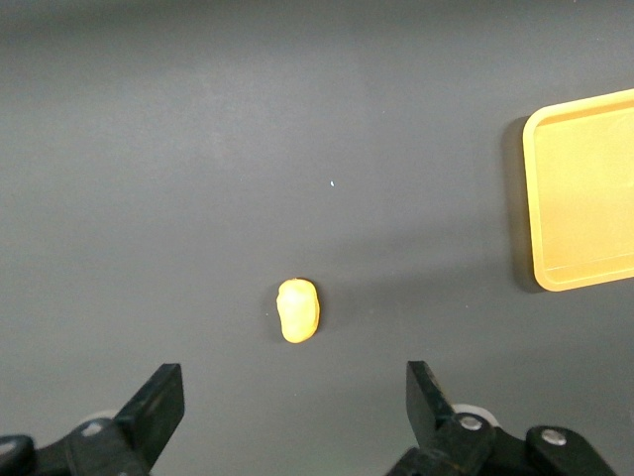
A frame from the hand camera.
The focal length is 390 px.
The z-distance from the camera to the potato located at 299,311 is 53.4 centimeters.
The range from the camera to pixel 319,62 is 52.1 centimeters.
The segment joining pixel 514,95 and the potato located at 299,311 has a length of 42.6 centimeters.
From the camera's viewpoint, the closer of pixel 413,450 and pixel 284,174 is pixel 413,450.
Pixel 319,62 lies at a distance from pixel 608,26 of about 39.5 centimeters.
